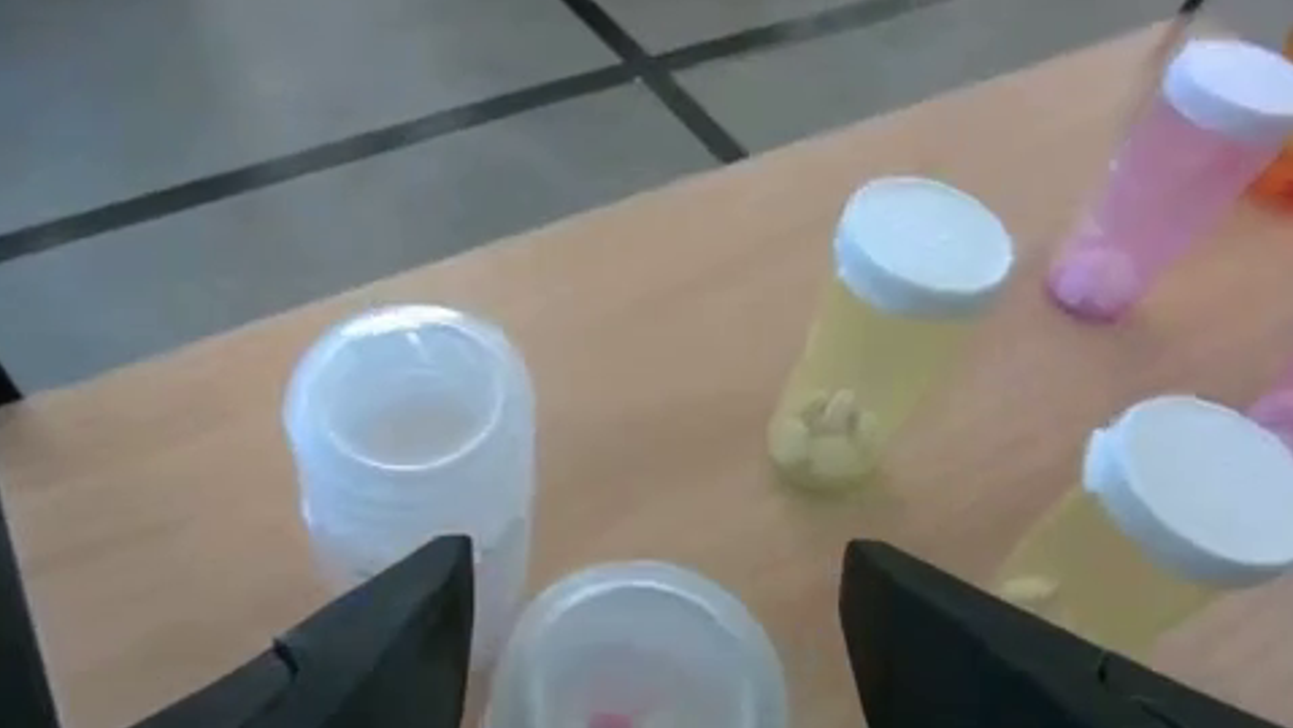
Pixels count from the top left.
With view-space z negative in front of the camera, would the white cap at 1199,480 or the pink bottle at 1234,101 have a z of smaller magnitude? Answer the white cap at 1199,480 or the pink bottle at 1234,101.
The white cap.

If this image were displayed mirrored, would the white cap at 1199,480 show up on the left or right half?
Left.

